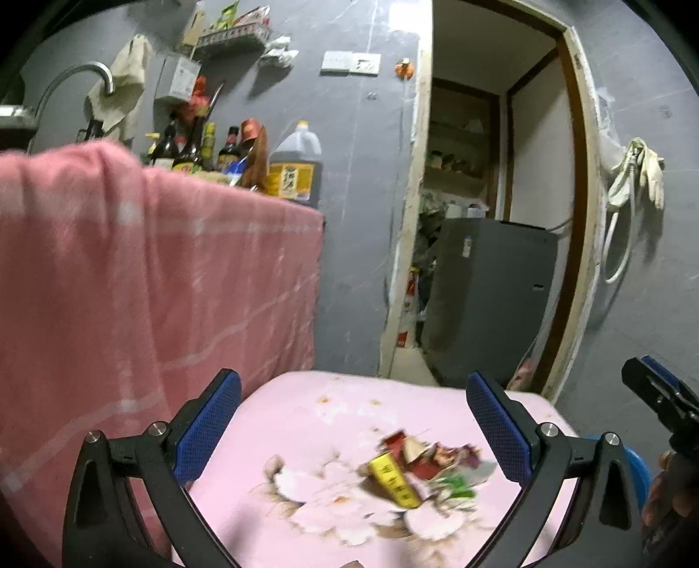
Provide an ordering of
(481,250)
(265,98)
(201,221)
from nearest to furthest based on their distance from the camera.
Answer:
(201,221), (265,98), (481,250)

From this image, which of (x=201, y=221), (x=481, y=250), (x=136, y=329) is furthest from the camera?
(x=481, y=250)

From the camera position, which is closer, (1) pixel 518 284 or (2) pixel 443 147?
(1) pixel 518 284

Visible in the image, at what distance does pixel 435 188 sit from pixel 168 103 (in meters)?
1.828

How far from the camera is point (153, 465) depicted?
0.148 ft

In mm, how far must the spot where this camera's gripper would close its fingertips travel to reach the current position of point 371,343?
669

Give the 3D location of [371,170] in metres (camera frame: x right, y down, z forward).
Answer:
(0.056, -0.337, 0.673)

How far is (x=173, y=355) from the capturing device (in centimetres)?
16.2

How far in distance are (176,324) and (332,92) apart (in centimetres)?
76.2

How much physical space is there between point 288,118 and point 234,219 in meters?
0.619

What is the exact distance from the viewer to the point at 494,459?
230 millimetres

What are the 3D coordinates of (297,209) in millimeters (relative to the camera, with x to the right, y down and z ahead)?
(-86, -136, 409)

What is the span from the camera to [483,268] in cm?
106.3

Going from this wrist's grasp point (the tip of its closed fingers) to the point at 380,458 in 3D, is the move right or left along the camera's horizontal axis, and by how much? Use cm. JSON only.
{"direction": "right", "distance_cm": 2.4}

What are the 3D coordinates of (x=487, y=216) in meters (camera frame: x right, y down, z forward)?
(1.047, -0.595, 1.805)

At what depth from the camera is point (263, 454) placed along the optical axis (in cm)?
21.5

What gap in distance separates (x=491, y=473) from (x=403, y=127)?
0.784 metres

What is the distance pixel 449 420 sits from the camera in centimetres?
30.8

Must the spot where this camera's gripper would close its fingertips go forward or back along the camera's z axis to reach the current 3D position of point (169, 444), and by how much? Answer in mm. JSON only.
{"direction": "back", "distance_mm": 75}

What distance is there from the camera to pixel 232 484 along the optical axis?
17.3 centimetres

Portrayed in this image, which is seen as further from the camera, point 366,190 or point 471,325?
point 471,325

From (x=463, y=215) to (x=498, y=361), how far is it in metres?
1.158

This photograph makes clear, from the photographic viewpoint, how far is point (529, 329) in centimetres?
111.9

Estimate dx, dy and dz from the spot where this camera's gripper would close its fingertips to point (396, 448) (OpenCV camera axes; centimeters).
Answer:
(4.0, 10.0, 7.4)

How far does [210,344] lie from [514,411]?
233 mm

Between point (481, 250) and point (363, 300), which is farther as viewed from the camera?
point (481, 250)

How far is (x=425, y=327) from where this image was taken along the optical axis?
1.638 m
